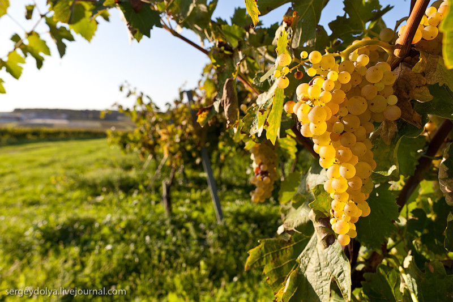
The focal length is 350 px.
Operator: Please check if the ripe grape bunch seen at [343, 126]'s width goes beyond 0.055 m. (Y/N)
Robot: Y
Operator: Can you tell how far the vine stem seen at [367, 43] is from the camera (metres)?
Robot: 0.338 m from the camera.
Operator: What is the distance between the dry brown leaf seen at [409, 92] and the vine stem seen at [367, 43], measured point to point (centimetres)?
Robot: It's about 6.1 cm.
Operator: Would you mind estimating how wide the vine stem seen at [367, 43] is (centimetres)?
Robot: It measures about 0.6 cm.
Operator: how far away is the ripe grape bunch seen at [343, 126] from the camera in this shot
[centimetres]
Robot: 33.5 cm, roughly.
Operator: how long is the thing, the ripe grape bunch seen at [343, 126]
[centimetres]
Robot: That's around 18.1 cm.
